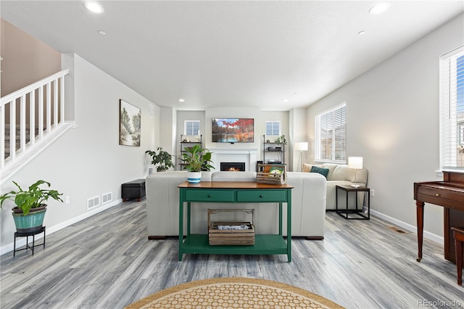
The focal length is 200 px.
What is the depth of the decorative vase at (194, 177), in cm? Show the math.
Endpoints: (186, 177), (201, 177)
Actual size ≈ 16.6 cm
Size in the image = 201 - 186 = 15 px
Depth = focal length × actual size / size in the image = 200 × 16.6 / 15 = 221.3 cm
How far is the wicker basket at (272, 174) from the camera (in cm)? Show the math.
Endpoints: (256, 174), (285, 174)
Actual size ≈ 34.0 cm
Size in the image = 285 - 256 = 29 px
Depth = focal length × actual size / size in the image = 200 × 34.0 / 29 = 234.5 cm
